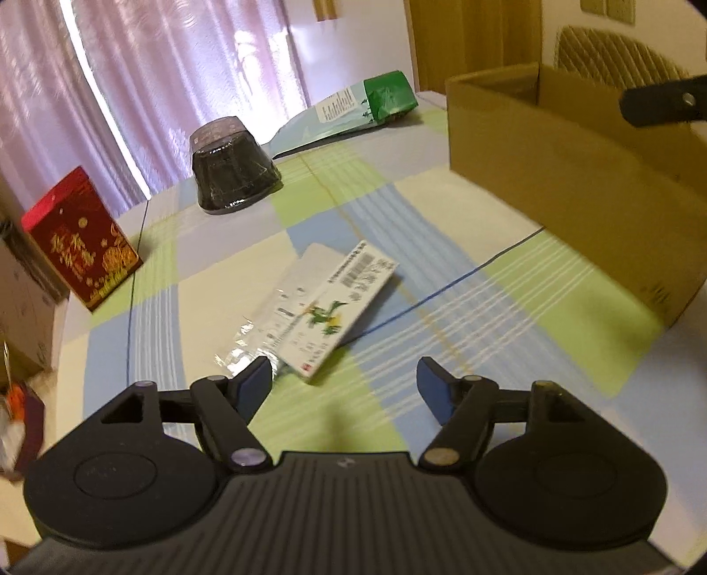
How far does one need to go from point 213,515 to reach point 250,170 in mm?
434

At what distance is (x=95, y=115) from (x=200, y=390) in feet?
4.643

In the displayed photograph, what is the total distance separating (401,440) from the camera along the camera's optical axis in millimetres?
205

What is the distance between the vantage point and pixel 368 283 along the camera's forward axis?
0.881 feet

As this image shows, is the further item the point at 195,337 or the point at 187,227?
the point at 187,227

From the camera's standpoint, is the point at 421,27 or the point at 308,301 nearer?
the point at 308,301

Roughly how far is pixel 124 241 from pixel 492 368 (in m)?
0.435

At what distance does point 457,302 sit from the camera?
0.891 ft

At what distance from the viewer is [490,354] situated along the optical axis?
0.766ft

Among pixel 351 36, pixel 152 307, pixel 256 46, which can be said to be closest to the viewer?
pixel 152 307

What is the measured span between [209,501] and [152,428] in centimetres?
2.8

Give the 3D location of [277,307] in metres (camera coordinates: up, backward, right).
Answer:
(-0.021, -0.276, -0.059)

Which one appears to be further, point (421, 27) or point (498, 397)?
point (421, 27)

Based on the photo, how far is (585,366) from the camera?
8.04 inches

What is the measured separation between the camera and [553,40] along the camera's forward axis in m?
0.617

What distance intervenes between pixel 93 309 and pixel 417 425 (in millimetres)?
415

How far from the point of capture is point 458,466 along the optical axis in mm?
57

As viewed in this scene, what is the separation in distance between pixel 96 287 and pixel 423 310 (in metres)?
0.396

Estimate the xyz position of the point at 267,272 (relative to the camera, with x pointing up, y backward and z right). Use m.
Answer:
(0.010, -0.337, -0.083)

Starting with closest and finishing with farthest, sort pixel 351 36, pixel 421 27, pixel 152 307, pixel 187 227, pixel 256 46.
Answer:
pixel 152 307 < pixel 187 227 < pixel 421 27 < pixel 351 36 < pixel 256 46

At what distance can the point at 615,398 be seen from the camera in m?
0.179

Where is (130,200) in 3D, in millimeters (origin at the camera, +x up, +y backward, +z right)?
(355, -1181, -942)

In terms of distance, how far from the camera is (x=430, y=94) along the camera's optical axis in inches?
24.33
